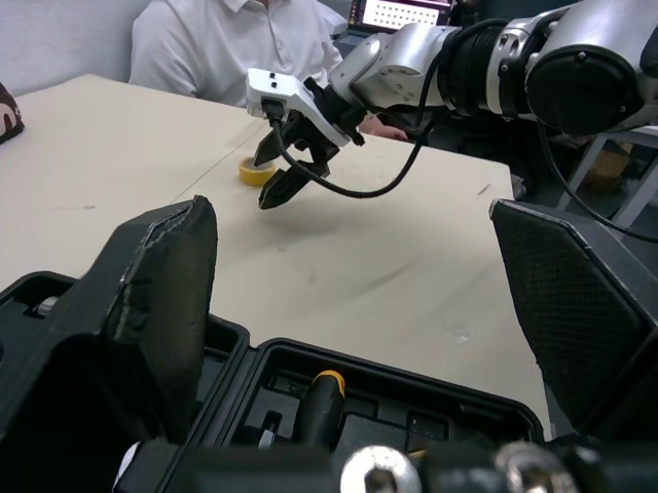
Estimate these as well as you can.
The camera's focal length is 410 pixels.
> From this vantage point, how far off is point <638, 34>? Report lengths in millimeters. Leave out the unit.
243
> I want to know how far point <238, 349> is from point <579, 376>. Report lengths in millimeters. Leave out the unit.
230
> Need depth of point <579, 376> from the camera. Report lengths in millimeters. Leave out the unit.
67
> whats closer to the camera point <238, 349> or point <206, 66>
point <238, 349>
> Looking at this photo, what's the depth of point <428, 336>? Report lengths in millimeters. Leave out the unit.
355
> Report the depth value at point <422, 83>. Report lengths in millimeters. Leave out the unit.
338
